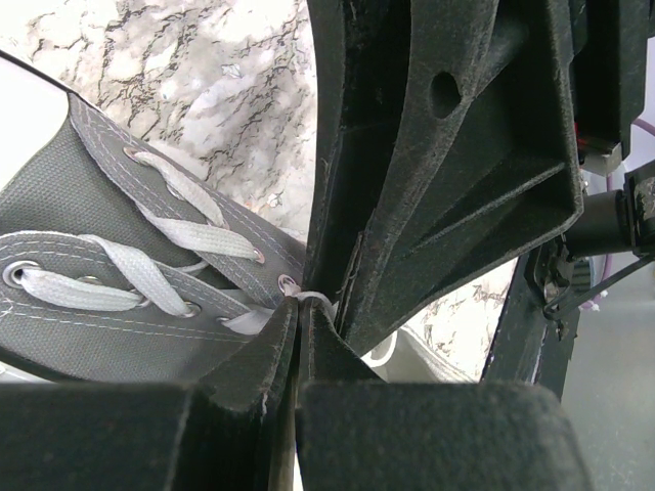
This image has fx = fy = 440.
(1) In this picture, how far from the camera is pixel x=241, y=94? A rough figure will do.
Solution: 23 cm.
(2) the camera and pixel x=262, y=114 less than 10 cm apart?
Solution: Nope.
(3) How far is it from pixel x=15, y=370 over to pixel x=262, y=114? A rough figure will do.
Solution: 16 cm.
